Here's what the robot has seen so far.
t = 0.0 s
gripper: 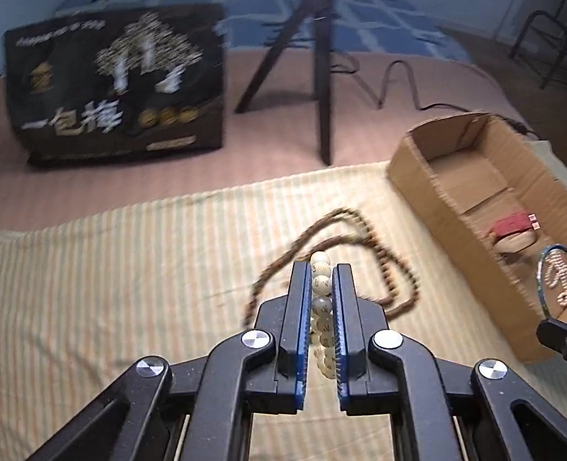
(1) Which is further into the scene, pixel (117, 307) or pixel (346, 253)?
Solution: Measured from the camera, the farther of pixel (117, 307) and pixel (346, 253) is pixel (346, 253).
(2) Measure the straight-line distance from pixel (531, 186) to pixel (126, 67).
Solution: The distance separating pixel (531, 186) and pixel (126, 67) is roughly 18.2 inches.
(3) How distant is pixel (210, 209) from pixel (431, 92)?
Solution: Pixel (210, 209) lies at a distance from pixel (431, 92) of about 15.5 inches.
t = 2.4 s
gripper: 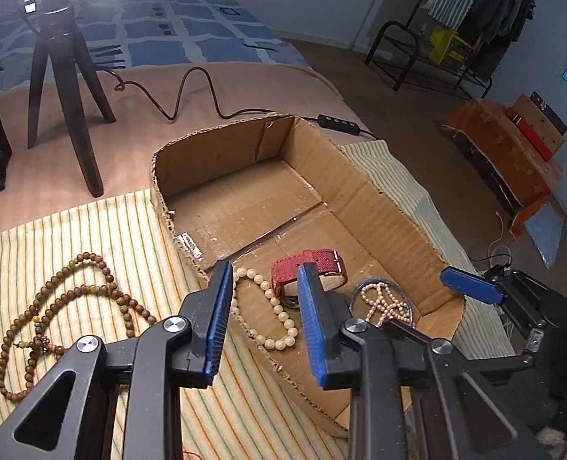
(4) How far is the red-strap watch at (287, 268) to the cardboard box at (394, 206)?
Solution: distance from the red-strap watch at (287, 268) to the cardboard box at (394, 206) is roughly 5.0 inches
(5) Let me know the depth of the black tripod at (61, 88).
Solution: The black tripod at (61, 88) has a depth from the camera of 6.5 inches.
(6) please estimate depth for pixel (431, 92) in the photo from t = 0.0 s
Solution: Along the camera's viewing axis, pixel (431, 92) in the photo from t = 0.0 s is 18.5 inches out.
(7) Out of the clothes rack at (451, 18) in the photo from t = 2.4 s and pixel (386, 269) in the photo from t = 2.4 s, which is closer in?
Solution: Depth-wise, of the clothes rack at (451, 18) in the photo from t = 2.4 s and pixel (386, 269) in the photo from t = 2.4 s, the nearer is pixel (386, 269) in the photo from t = 2.4 s.
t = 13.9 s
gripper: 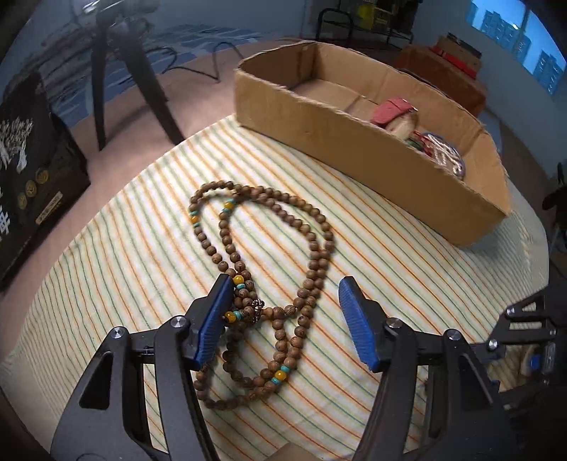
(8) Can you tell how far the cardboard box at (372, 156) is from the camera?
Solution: The cardboard box at (372, 156) is at a depth of 5.4 inches.
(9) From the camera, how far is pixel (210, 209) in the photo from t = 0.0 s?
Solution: Measured from the camera, pixel (210, 209) in the photo from t = 0.0 s is 11.9 inches away.
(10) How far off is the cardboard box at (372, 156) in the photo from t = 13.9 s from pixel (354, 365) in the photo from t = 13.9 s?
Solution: distance from pixel (354, 365) in the photo from t = 13.9 s to the cardboard box at (372, 156) in the photo from t = 13.9 s is roughly 5.4 inches
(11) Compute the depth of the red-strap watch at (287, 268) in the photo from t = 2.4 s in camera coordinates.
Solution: Measured from the camera, the red-strap watch at (287, 268) in the photo from t = 2.4 s is 7.8 inches away.
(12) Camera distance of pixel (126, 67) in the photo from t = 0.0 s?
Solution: Looking through the camera, pixel (126, 67) in the photo from t = 0.0 s is about 10.3 inches away.
